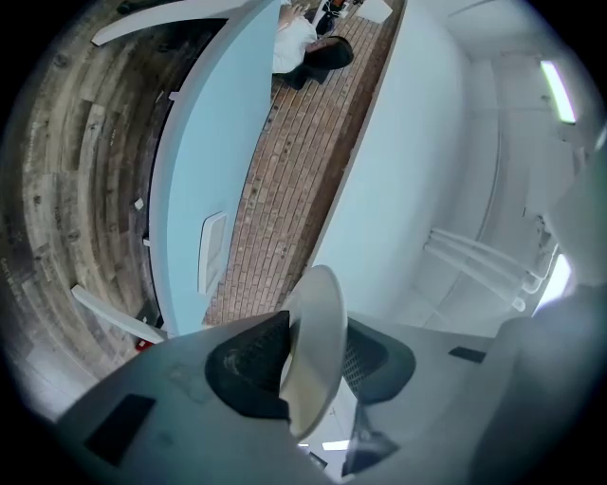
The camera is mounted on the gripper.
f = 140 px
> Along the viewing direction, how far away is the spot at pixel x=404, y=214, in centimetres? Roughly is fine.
About 119 centimetres
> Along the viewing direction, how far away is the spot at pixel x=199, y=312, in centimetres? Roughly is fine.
About 52 centimetres
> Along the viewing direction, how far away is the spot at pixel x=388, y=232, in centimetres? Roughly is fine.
About 123 centimetres
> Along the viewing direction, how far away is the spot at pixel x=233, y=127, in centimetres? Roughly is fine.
About 38 centimetres
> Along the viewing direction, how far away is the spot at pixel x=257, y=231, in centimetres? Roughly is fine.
About 108 centimetres
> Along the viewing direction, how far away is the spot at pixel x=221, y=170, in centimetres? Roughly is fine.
About 43 centimetres
